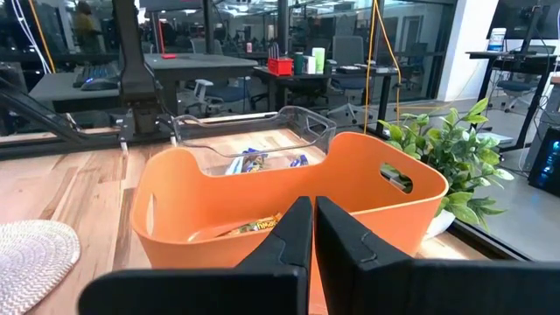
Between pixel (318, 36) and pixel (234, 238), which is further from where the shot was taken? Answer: pixel (318, 36)
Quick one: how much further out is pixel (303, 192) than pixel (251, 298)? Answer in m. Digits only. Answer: 0.38
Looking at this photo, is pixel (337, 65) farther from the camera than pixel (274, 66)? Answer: Yes
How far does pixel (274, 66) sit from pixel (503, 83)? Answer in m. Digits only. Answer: 2.93
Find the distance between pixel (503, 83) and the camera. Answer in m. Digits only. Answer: 3.50
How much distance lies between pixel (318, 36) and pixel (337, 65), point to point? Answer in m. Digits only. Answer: 0.93
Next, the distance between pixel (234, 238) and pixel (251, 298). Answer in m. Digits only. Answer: 0.16
